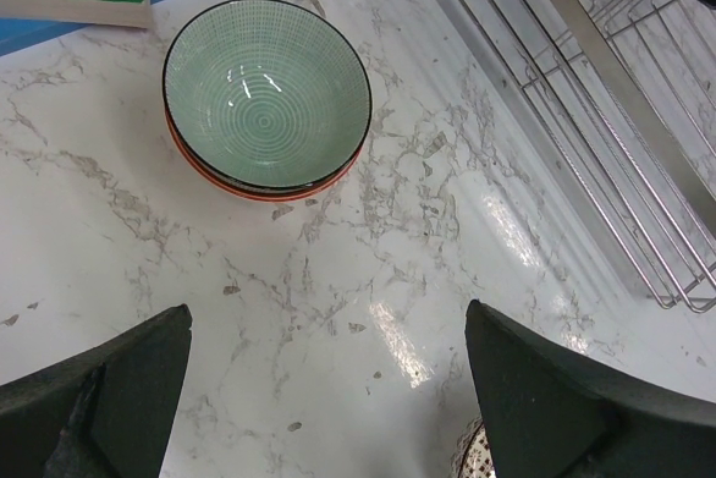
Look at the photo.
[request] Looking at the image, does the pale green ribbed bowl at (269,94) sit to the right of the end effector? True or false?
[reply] False
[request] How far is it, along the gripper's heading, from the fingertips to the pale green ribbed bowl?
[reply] About 0.189 m
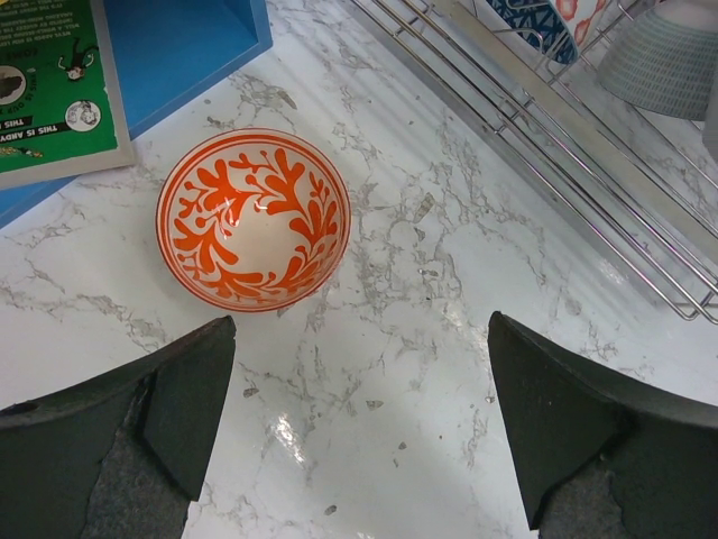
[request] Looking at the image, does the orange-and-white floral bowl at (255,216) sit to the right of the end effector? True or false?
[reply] False
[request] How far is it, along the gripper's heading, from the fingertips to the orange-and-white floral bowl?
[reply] About 0.145 m
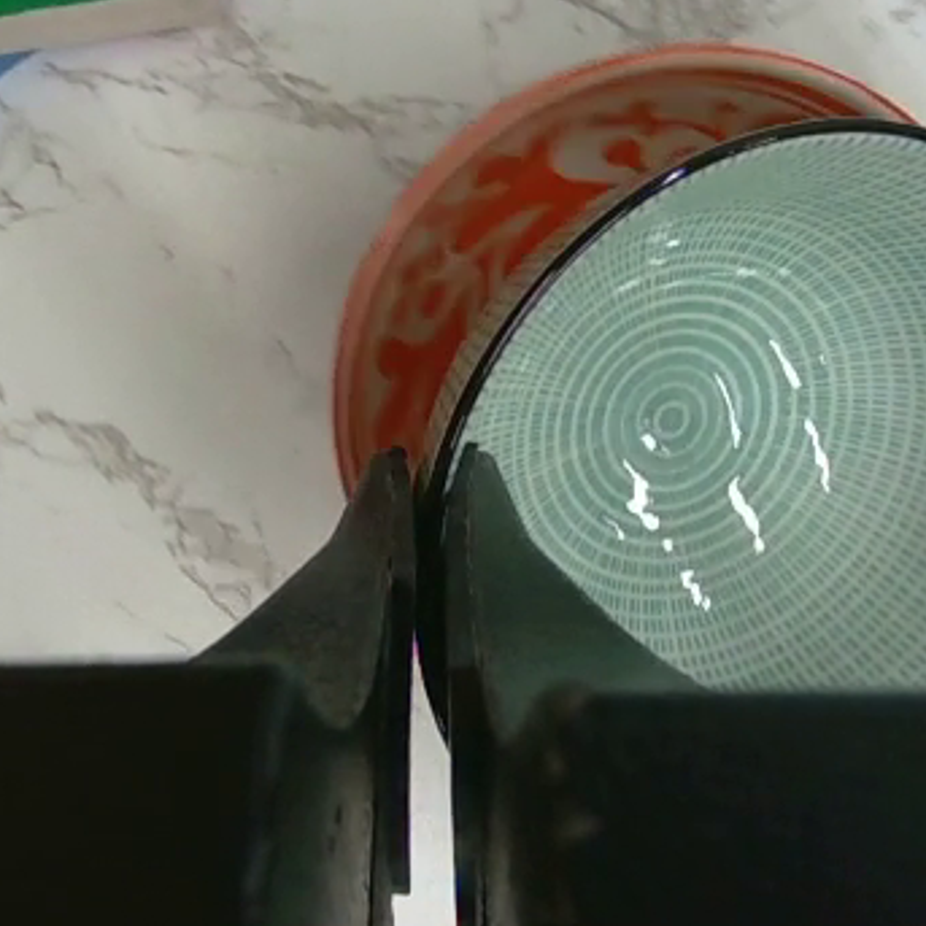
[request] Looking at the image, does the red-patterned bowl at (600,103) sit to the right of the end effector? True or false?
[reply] True
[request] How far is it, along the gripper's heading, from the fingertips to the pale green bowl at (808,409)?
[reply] About 0.021 m
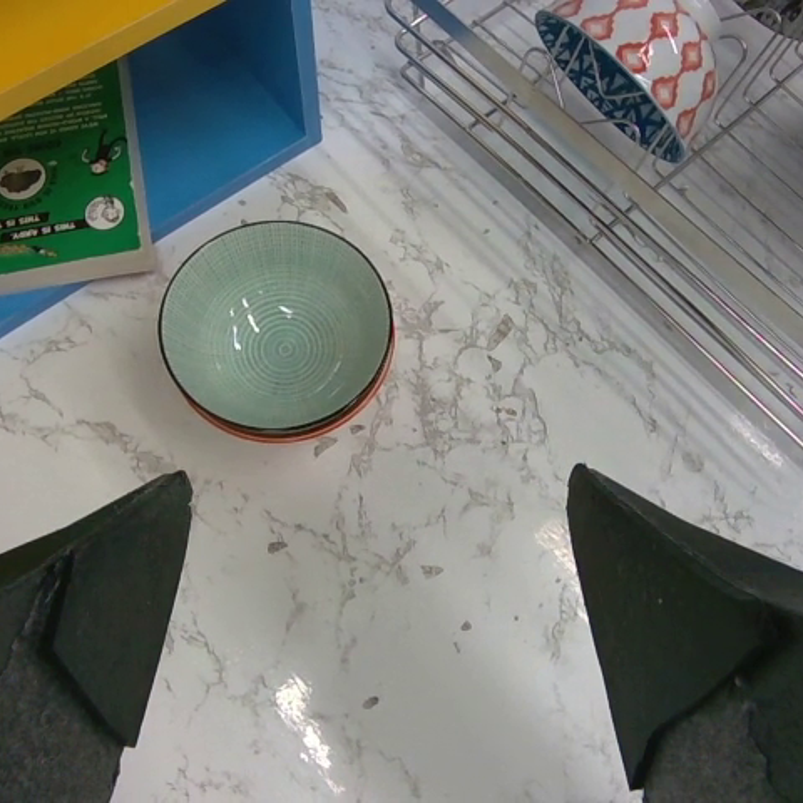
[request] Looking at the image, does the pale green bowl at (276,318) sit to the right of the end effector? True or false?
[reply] False
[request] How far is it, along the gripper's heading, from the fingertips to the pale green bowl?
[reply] About 0.190 m
